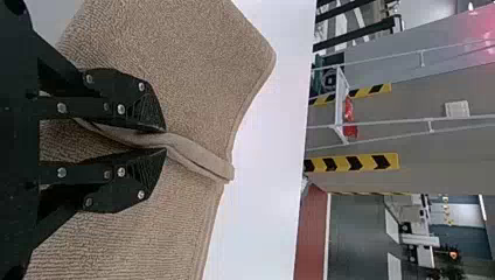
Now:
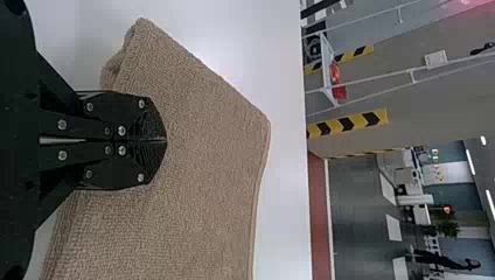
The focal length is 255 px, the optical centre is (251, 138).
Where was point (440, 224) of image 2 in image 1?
[445, 268]
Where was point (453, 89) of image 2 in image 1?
[473, 144]
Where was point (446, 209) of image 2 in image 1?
[452, 254]
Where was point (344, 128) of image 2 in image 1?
[352, 168]
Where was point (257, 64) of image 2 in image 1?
[242, 158]
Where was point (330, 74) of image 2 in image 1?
[343, 109]
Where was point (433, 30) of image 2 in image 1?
[456, 78]
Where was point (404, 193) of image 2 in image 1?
[409, 231]
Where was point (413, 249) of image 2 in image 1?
out of view
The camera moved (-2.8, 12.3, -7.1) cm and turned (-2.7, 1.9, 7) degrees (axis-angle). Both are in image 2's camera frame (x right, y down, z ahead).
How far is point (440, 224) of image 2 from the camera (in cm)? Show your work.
Same point in image 1: (445, 268)
Lens distortion: small
With the camera's turn undone = (445, 268) rotated by (2.7, -1.9, -7) degrees = (441, 227)
Parallax in y = 227 − 224 = 3 px, too small to triangulate
Estimated depth ≈ 1058.0 cm
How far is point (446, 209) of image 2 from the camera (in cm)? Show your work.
Same point in image 1: (452, 254)
Lens distortion: small
With the camera's turn undone = (452, 254) rotated by (2.7, -1.9, -7) degrees = (447, 214)
Parallax in y = 214 − 209 = 5 px, too small to triangulate
Estimated depth ≈ 1034.7 cm
